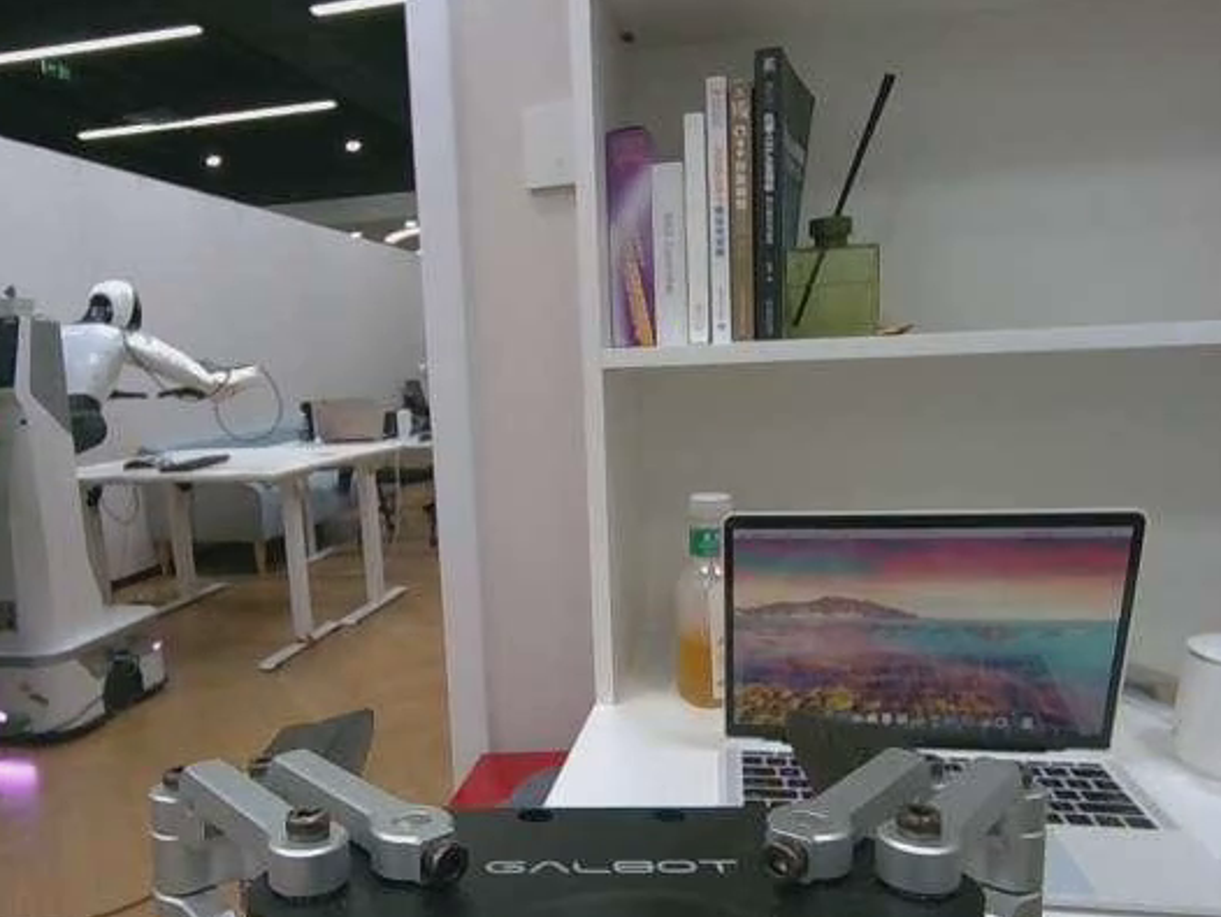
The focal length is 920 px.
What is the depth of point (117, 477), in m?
3.476
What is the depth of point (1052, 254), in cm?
94.4
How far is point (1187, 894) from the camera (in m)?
0.536
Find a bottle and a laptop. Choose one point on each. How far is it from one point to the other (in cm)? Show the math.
Bottle: pixel (699, 588), depth ≈ 86.0 cm
Laptop: pixel (962, 632), depth ≈ 70.5 cm
Offset in the image plane ≈ 17.7 cm
Depth offset = 86.0 - 70.5 = 15.5 cm
Total distance = sqrt(offset in the image plane^2 + depth offset^2) = sqrt(17.7^2 + 15.5^2) = 23.5 cm
